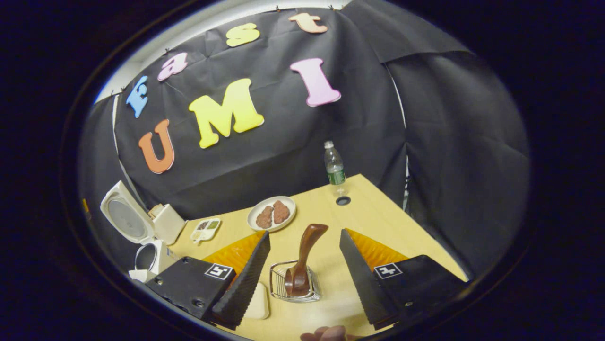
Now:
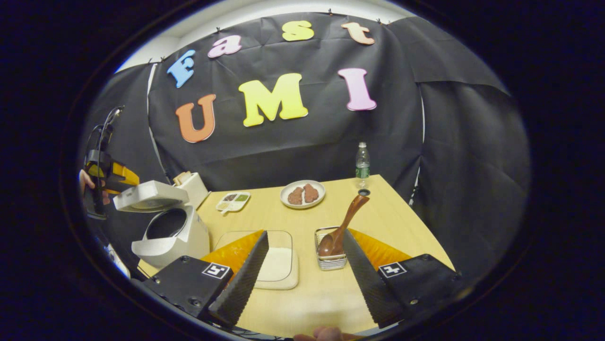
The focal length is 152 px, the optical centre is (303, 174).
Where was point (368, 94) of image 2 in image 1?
[329, 85]
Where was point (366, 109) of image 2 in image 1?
[330, 101]
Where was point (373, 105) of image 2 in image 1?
[337, 95]
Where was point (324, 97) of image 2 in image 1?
[279, 98]
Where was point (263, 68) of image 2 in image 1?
[210, 81]
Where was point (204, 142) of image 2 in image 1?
[169, 172]
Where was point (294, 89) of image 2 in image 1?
[245, 96]
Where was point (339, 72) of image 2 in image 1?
[291, 66]
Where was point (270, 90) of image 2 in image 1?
[220, 103]
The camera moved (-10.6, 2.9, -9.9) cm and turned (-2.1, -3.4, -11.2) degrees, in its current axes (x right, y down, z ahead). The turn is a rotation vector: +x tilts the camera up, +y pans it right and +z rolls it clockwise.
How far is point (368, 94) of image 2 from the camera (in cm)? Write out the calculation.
Same point in image 1: (329, 85)
Lens distortion: too large to triangulate
Estimated depth ~ 67.5 cm
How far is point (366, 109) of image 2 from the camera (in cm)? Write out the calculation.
Same point in image 1: (330, 101)
Lens distortion: too large to triangulate
Estimated depth ~ 70.5 cm
